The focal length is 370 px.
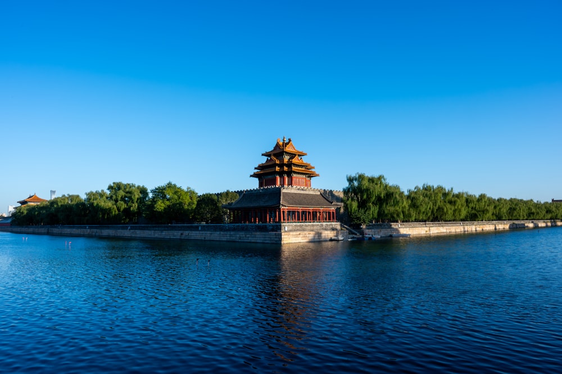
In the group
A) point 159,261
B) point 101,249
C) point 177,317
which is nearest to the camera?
point 177,317

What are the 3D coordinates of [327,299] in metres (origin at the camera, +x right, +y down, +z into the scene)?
(2.30, 5.57, 18.27)

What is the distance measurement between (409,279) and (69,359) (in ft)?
61.5

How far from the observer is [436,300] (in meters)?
17.7

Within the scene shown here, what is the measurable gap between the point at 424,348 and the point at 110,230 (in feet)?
255

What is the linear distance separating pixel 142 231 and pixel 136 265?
4071cm

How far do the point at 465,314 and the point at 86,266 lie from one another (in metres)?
29.9

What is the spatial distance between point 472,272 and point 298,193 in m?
35.4

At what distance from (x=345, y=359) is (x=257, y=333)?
3810 mm

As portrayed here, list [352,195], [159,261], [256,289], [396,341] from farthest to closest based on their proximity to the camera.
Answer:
[352,195] > [159,261] > [256,289] > [396,341]

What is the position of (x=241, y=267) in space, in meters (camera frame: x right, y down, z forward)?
(-3.05, 6.32, 28.77)

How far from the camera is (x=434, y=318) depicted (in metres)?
14.9

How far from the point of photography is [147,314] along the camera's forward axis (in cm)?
1633

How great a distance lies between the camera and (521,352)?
11406mm

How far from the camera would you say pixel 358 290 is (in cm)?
2020

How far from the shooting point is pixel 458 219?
78438mm

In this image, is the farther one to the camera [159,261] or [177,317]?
[159,261]

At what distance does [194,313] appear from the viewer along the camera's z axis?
1622 centimetres

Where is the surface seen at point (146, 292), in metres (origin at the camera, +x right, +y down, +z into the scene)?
(-7.59, 5.95, 20.86)

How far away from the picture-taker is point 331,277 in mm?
23969

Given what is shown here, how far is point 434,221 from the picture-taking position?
7450 cm

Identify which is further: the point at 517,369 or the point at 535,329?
the point at 535,329

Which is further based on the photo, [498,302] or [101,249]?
[101,249]
